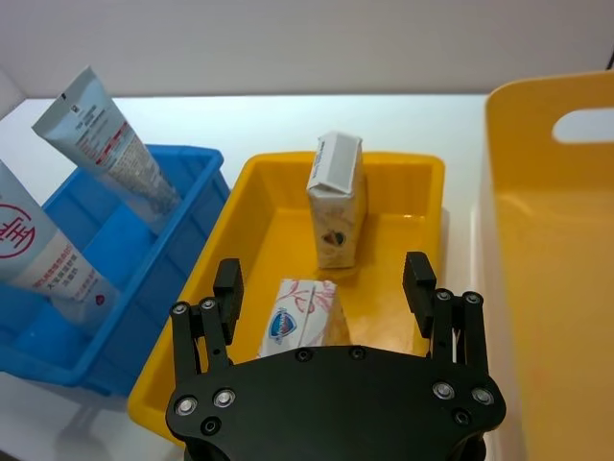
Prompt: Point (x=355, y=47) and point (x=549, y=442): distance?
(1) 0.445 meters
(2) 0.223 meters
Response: 1

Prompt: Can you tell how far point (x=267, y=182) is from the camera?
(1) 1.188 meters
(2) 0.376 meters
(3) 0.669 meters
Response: 2

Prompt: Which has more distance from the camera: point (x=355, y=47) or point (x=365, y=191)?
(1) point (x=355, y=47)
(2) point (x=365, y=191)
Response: 1

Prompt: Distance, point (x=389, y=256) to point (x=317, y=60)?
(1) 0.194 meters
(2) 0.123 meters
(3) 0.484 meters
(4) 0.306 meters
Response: 4

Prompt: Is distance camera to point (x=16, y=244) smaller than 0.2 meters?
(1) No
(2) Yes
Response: 1

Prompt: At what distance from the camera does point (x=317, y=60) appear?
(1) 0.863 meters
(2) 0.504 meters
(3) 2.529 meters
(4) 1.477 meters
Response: 2

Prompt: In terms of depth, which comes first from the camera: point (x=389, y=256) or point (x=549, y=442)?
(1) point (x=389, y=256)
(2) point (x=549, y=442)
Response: 2

